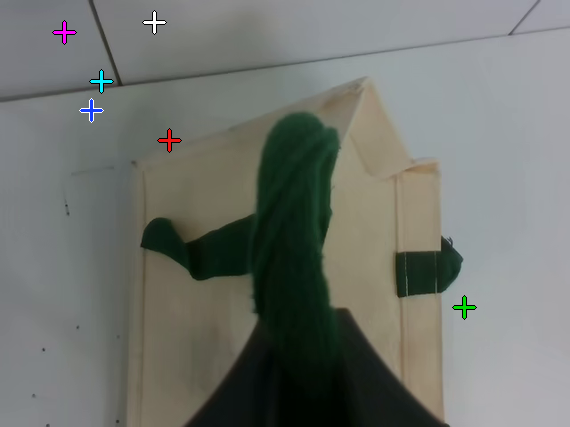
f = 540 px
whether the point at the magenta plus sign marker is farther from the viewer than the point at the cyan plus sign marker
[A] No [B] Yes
A
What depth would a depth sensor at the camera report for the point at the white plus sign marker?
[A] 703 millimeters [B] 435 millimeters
B
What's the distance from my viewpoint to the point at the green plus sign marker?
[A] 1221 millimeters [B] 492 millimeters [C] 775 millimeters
B
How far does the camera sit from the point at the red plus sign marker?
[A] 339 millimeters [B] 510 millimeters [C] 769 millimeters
B
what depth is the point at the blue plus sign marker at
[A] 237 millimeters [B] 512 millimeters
B
